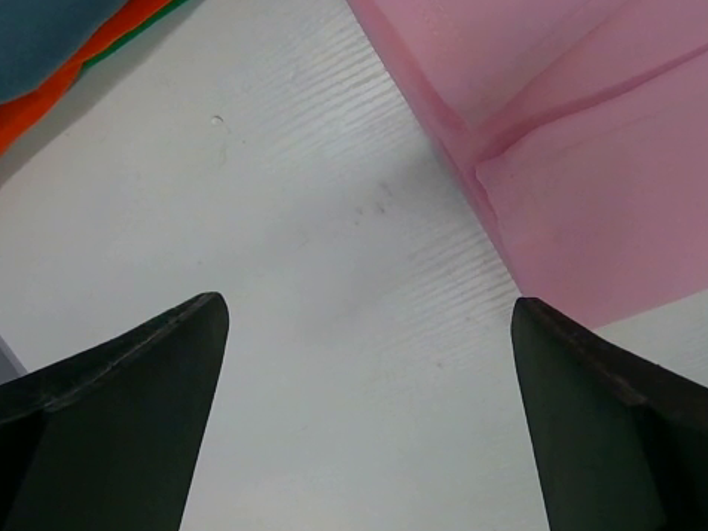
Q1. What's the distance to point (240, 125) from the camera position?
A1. 0.263 meters

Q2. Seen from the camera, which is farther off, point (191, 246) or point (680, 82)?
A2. point (191, 246)

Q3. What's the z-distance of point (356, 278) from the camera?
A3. 0.275 meters

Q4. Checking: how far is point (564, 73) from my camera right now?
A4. 0.216 meters

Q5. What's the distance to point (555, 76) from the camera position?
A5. 0.217 meters

